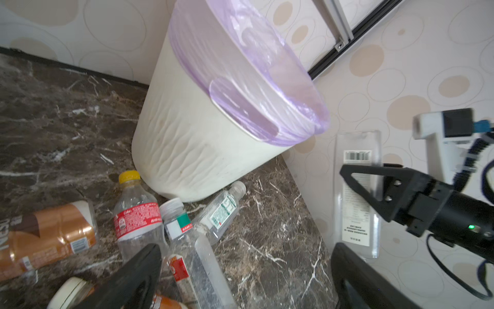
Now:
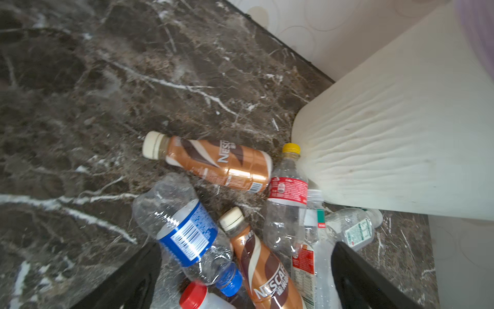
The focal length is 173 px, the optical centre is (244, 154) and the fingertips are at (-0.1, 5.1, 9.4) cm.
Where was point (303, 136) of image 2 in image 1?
[139, 158]
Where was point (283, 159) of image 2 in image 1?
[123, 191]
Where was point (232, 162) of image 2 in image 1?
[19, 241]
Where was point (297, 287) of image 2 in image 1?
[185, 296]
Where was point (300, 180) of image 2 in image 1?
[140, 205]
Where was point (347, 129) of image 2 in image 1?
[156, 140]
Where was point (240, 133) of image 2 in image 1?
[52, 192]
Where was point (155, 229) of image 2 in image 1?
out of view
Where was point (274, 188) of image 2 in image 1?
[117, 227]
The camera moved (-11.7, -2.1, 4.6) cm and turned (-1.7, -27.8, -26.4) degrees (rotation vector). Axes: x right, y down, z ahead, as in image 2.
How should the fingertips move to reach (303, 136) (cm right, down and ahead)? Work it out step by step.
In image 1: (139, 158)
Lens distortion: small
With the camera's turn undone = (139, 158) rotated by (1.7, 27.8, 26.4) degrees = (240, 130)
Disparity in x = 240 - 303 = -63 px
Pixels from centre = 240 - 244 = -4 px
Depth = (focal length × move right - pixels from centre × move ahead) / disparity = (173 × (-11.7) - (-4) × 4.6) / (-63) = (-2024.1 - (-18.4)) / (-63) = -2005.7 / (-63) = 31.8 cm
Right of the camera ≈ 10.7 cm
Down from the camera ≈ -3.0 cm
Offset = (right, down, depth) - fingertips = (10.7, -3.0, 31.8) - (-0.1, 5.1, 9.4) = (10.8, -8.1, 22.4) cm
Would the fingertips close on that exact spot? no
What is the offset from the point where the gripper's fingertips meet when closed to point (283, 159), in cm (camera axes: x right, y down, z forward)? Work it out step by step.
In image 1: (123, 191)
Lens distortion: small
With the camera's turn undone = (123, 191) rotated by (1.7, 27.8, 26.4) degrees = (218, 150)
Disparity in x = 218 - 283 = -65 px
Pixels from centre = 218 - 244 = -26 px
Depth = (focal length × move right - pixels from centre × move ahead) / disparity = (173 × (-11.7) - (-26) × 4.6) / (-65) = (-2024.1 - (-119.6)) / (-65) = -1904.5 / (-65) = 29.3 cm
Right of the camera = (x - centre x) × depth / focal length = (283 - 244) × 29.3 / 173 = 6.6 cm
Down from the camera = (y - centre y) × depth / focal length = (159 - 154) × 29.3 / 173 = 0.8 cm
Offset = (right, down, depth) - fingertips = (6.6, 0.8, 29.3) - (-0.1, 5.1, 9.4) = (6.7, -4.3, 19.9) cm
Would the fingertips close on that exact spot? no
